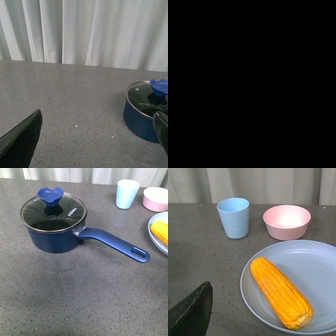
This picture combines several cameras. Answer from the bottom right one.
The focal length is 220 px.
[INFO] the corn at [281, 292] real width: 5 cm
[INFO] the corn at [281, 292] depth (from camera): 34 cm
